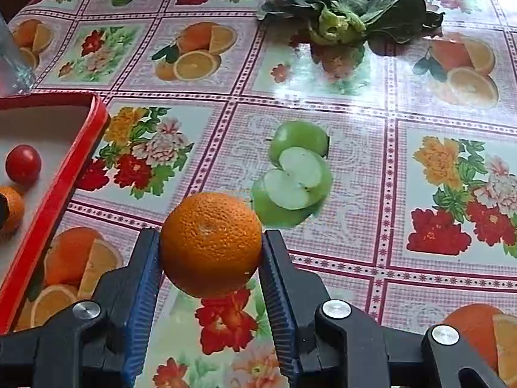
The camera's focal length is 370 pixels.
Q: Is the width of the orange at (x=213, y=233) above 1.6 centimeters?
A: yes
Q: Depth to the red tomato at (x=24, y=162), please. Use centimeters.
A: 27.1 centimeters
Q: What depth would a depth sensor at the camera report for the red-rimmed white tray (centimeters)?
A: 31.9 centimeters
